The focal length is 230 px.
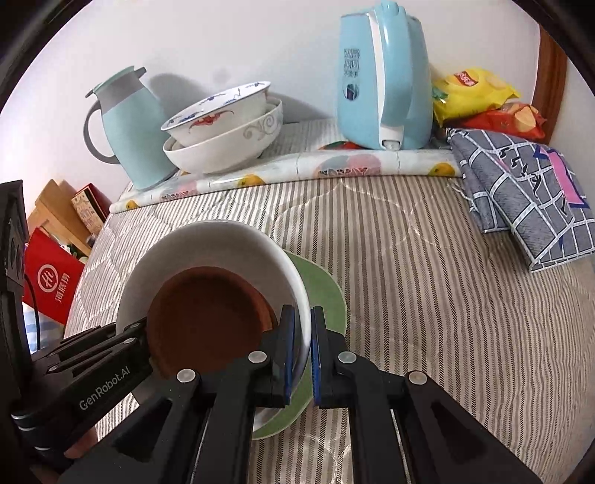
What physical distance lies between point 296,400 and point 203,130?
29.4 cm

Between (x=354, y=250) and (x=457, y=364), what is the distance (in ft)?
0.470

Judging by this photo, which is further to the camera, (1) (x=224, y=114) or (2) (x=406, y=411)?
(1) (x=224, y=114)

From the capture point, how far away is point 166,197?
0.306 meters

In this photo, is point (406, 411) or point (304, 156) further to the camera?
point (304, 156)

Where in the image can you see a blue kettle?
(379, 77)

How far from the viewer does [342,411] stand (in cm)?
14.2

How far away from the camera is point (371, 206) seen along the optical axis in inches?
9.46

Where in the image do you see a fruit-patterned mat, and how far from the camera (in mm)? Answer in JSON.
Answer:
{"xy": [334, 167], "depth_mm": 254}

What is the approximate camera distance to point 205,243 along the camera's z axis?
136mm

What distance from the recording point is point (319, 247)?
0.735ft

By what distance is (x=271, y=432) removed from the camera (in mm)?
113

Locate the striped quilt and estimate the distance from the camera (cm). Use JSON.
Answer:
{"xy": [427, 298], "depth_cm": 17.7}

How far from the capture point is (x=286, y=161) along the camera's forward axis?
0.270m

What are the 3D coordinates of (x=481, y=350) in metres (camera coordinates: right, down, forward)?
(0.155, 0.084, 0.139)

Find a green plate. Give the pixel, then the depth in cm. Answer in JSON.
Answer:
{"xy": [323, 293], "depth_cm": 15.3}

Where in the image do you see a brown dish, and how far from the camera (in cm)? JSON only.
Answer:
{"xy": [208, 319], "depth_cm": 11.6}

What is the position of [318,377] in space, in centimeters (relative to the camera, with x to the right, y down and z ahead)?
(0.6, 4.3, 7.2)

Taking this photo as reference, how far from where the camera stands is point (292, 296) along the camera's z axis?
10.8cm

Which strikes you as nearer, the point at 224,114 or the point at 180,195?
the point at 224,114

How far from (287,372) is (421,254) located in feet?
0.589

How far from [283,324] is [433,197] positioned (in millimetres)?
234

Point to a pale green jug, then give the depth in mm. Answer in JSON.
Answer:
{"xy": [126, 130], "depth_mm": 257}
